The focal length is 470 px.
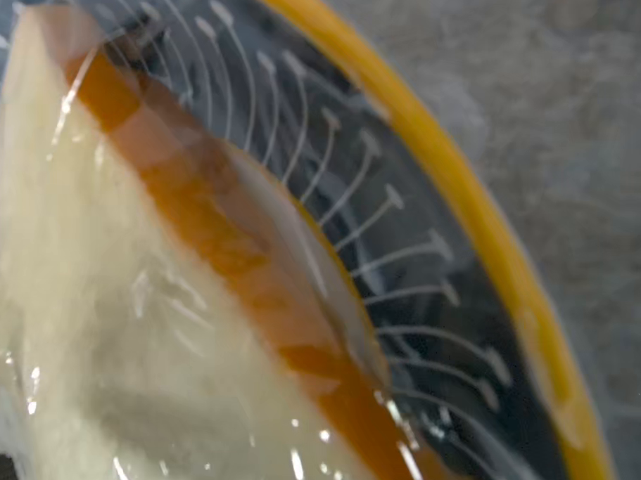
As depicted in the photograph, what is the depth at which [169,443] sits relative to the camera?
93mm

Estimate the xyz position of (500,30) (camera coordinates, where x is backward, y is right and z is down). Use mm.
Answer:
(-83, 30, -33)

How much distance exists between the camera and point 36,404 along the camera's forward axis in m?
0.11

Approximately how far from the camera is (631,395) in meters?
0.09

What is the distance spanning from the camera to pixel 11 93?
9.0 cm

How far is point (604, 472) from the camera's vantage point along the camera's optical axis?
3.67 inches

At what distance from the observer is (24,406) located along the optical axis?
115 millimetres

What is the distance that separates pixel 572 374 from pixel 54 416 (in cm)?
11.0

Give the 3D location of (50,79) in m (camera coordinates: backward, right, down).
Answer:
(-0.083, -0.052, -0.029)

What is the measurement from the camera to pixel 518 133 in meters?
0.09

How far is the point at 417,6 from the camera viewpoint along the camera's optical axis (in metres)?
0.09

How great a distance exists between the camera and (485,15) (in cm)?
8.3

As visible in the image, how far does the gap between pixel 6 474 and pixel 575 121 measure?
0.11 metres

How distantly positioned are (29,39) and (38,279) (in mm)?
48

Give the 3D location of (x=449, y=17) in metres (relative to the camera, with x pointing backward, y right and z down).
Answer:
(-0.086, 0.022, -0.037)
